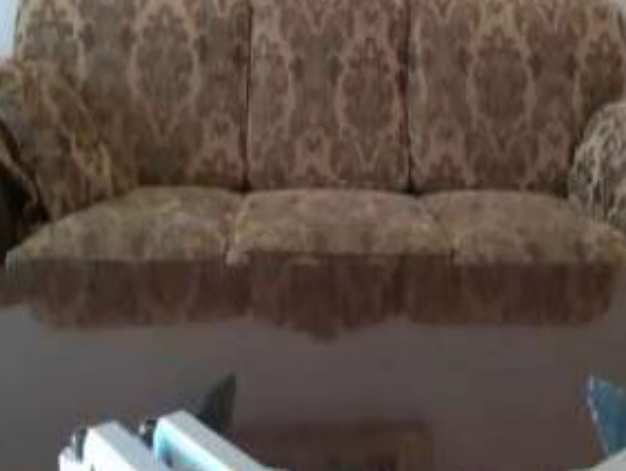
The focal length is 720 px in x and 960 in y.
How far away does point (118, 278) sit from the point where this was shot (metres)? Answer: 1.383 m.
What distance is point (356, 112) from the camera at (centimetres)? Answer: 235.9 cm.
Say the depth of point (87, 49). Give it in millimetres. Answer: 2316 mm.
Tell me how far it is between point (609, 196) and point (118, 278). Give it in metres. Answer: 1.402 m.
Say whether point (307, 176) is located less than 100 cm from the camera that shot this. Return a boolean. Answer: False
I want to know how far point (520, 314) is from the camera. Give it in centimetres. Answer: 122.4 cm.
